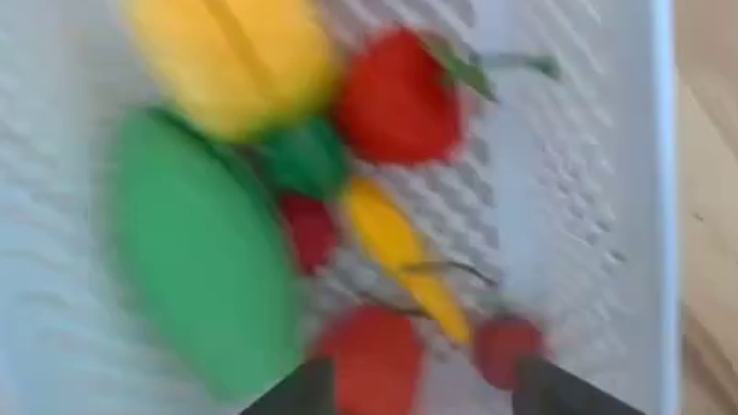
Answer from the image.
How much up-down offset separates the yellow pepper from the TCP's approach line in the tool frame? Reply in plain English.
Roughly 2.4 inches up.

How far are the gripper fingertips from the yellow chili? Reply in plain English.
It measures 3.7 inches.

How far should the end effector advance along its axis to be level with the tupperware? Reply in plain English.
Around 4.1 inches forward.

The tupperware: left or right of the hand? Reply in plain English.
My answer: right.

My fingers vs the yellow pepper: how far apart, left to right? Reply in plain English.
1.8 inches to the left to line up with the yellow pepper.

